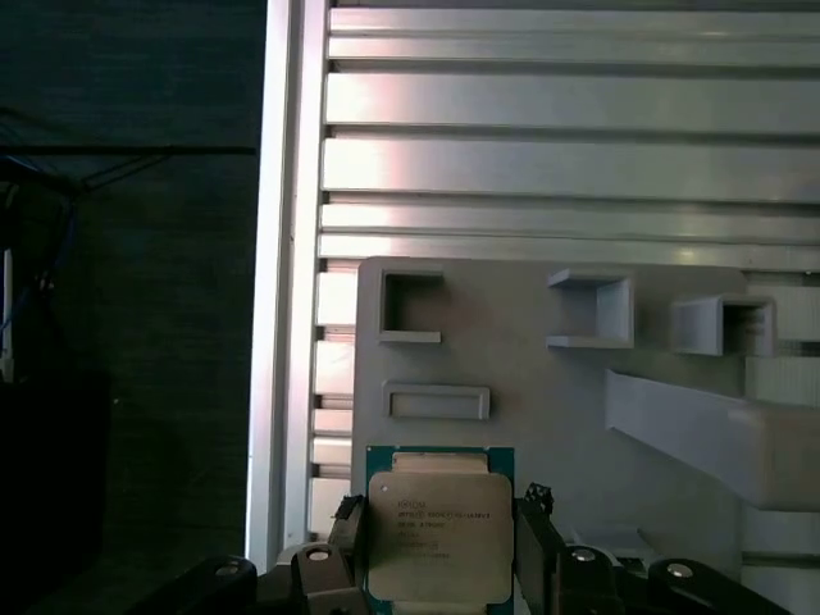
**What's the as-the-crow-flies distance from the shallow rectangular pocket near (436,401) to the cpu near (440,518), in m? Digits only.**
0.126

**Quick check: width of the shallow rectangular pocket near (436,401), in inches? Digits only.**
0.7

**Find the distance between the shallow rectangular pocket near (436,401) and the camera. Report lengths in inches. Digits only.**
10.8

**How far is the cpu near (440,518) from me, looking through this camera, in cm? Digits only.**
15.0

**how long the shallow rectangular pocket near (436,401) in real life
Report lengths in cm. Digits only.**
5.8

